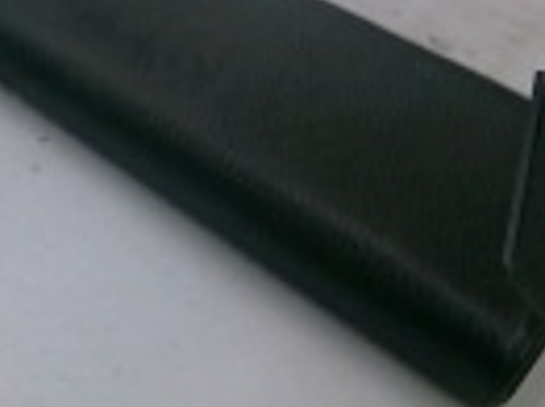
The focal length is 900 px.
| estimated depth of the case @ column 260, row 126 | 240 millimeters |
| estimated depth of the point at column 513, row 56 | 322 millimeters |
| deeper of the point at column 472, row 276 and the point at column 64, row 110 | the point at column 64, row 110 |
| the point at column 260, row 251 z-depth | 226 millimeters |
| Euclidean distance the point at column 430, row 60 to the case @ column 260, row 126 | 65 millimeters |
